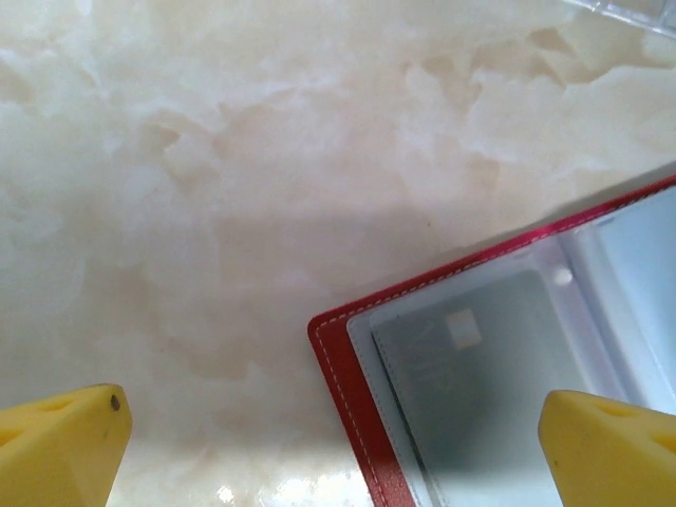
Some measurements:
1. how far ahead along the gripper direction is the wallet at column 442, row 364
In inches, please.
1.3in.
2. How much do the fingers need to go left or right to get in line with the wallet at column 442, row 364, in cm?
Right by 3.4cm.
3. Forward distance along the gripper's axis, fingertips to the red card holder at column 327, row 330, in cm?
4.1cm.
